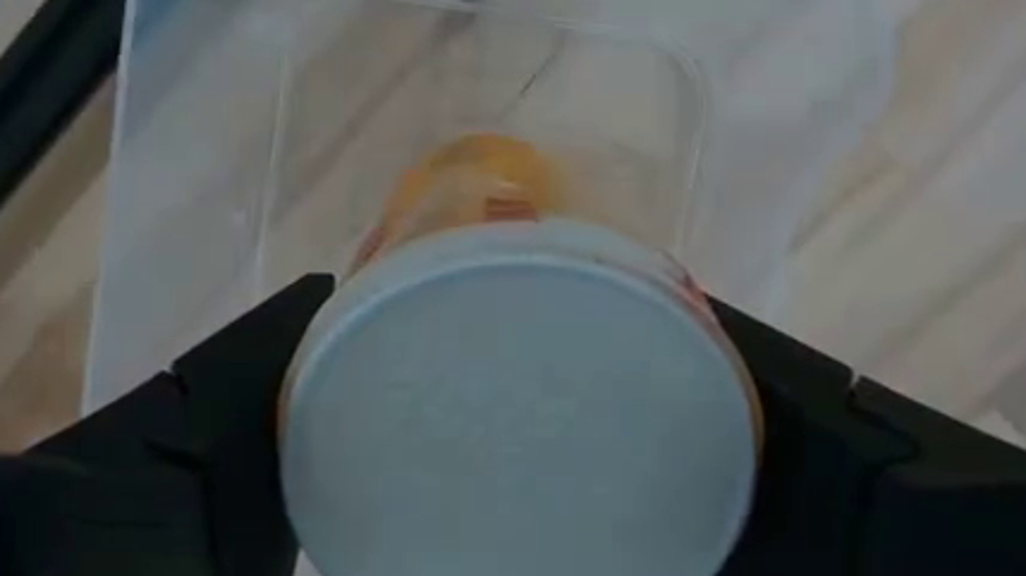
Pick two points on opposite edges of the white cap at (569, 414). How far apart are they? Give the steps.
True size ≈ 4.1 cm
Edges: (281, 414), (752, 414)
Size in pixels = 752 − 281 = 471 px
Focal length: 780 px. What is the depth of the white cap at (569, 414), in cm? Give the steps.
Depth = focal length × true size ÷ size in pixels = 780 × 4.1 ÷ 471 = 6.8 cm
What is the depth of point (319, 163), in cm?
21.9
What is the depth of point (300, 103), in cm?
21.7
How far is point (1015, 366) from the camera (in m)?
0.21
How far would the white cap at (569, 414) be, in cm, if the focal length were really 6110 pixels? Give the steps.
Depth = focal length × true size ÷ size in pixels = 6110 × 4.1 ÷ 471 = 53.2 cm
